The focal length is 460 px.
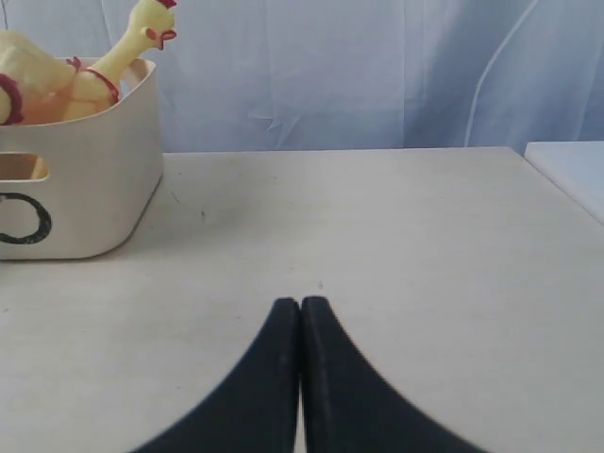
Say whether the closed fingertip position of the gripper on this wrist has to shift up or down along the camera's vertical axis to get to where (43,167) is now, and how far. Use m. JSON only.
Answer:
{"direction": "up", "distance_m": 0.066}

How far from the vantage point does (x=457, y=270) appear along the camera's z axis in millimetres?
449

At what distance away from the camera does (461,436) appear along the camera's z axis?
302mm

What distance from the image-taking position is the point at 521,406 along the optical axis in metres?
0.321

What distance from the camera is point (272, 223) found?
523 mm

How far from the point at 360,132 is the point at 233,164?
0.250m

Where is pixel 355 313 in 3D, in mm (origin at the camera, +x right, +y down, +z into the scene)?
(47, 91, 397)

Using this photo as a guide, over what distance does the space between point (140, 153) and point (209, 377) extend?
10.82 inches

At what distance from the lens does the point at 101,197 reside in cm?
44.2

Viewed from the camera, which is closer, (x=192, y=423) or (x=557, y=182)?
(x=192, y=423)

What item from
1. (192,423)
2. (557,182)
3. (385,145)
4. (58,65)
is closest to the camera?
(192,423)

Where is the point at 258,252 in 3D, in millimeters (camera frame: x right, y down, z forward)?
(-43, 47, 475)

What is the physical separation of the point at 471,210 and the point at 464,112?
0.292 meters

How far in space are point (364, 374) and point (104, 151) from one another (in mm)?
405

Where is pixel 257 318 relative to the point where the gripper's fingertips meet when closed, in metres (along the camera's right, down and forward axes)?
(-0.036, 0.063, 0.272)

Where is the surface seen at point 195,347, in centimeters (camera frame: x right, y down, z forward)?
(-8.1, 11.0, 36.5)

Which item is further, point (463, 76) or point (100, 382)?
point (463, 76)

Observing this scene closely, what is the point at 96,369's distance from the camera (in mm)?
348

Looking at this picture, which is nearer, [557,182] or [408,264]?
[408,264]

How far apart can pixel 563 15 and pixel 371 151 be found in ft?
1.149

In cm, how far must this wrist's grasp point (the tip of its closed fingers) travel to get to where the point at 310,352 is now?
3.1

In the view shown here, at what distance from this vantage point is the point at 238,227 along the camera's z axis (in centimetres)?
51.5

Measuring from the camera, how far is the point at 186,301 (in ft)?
1.348

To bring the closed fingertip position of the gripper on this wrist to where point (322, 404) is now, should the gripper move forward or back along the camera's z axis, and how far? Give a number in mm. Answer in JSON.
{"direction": "back", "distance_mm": 49}

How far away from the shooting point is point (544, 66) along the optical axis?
73.7 centimetres

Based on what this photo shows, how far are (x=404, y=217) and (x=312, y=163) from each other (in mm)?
180

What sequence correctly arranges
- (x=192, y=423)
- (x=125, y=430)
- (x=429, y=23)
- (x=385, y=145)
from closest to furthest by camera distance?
1. (x=192, y=423)
2. (x=125, y=430)
3. (x=429, y=23)
4. (x=385, y=145)
